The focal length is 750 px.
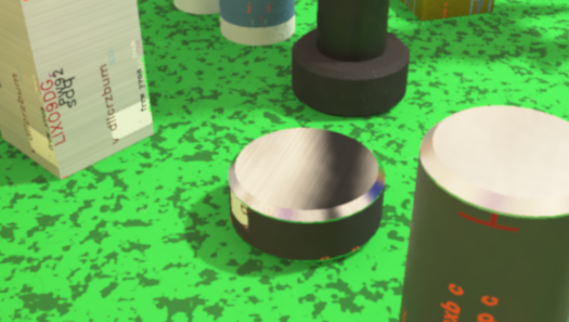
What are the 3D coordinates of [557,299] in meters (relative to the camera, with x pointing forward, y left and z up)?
(0.263, -0.097, -0.049)

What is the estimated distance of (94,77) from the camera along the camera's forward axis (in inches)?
17.44

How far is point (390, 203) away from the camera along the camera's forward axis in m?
0.435

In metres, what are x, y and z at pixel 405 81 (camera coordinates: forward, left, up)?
(0.522, -0.084, 0.055)

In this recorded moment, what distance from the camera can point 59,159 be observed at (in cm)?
44.7

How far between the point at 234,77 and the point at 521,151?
0.328 metres

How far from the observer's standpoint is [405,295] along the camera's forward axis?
0.976 ft

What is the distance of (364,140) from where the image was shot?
490 millimetres

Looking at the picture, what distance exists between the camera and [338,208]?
376 mm

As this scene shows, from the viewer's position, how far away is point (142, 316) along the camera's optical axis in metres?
0.363

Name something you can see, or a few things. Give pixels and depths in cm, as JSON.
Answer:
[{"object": "can", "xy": [494, 258], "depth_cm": 24.9}]

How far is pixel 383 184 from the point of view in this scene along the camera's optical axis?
0.397 metres
